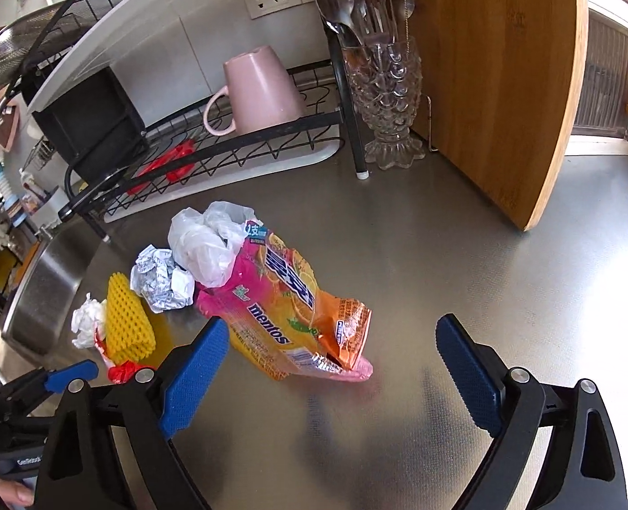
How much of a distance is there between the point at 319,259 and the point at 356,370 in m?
0.102

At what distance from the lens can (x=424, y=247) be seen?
19.2 cm

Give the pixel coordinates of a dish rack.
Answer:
[241,147]

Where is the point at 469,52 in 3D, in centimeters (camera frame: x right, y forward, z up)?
(11.5, 14.2, 15.3)

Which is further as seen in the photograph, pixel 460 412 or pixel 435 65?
pixel 435 65

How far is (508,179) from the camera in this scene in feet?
0.538

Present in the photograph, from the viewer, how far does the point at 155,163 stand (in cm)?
33.2

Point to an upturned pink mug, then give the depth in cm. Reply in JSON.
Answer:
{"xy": [259, 89], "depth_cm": 26.3}

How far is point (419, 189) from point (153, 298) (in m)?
0.246

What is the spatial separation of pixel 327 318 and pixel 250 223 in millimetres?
105

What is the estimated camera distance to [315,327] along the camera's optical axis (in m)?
0.132

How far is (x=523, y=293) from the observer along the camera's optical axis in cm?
14.4

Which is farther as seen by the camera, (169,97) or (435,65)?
(169,97)

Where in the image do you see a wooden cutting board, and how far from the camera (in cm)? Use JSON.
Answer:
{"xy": [502, 62], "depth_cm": 11.8}

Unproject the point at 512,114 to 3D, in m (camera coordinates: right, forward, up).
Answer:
(0.133, 0.133, 0.095)

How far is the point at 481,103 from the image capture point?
0.522 feet

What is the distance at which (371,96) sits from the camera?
20.1cm

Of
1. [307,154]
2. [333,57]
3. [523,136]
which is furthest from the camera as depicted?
[307,154]

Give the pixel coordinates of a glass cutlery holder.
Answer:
(387,98)

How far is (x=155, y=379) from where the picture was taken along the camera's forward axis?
70 mm

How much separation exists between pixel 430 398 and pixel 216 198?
11.67 inches
